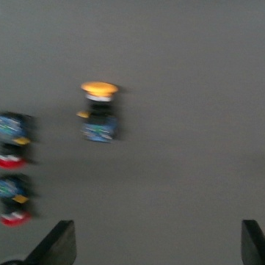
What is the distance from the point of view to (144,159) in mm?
431

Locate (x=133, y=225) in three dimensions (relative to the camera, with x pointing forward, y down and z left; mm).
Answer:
(471, 153, -2)

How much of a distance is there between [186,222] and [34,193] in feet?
0.818

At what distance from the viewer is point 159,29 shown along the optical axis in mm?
368

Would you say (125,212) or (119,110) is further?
(125,212)

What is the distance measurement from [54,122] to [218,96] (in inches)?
9.51

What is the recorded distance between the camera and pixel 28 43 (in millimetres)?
409

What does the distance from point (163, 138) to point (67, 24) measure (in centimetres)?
20.3

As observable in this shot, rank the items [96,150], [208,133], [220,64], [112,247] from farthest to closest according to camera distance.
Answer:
1. [112,247]
2. [96,150]
3. [208,133]
4. [220,64]

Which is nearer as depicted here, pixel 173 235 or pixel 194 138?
pixel 194 138

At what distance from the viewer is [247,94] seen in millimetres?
370

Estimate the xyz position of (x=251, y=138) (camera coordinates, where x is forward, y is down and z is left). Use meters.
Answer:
(0.388, 0.010, -0.170)

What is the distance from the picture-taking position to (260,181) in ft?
1.326

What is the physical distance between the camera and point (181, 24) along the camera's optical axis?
360 mm

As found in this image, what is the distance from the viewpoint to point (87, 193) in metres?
0.468

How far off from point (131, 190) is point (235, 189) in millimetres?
160

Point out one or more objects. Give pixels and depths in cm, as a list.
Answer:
- yellow-capped button [100, 110]: 39.5 cm

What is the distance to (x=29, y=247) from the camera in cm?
52.4
